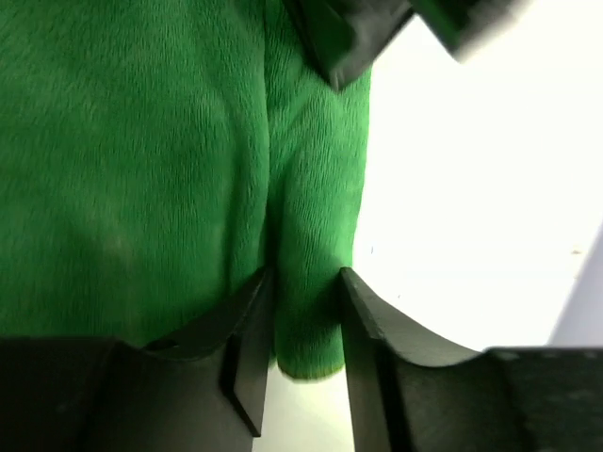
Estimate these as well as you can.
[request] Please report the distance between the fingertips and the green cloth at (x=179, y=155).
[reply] 67 millimetres
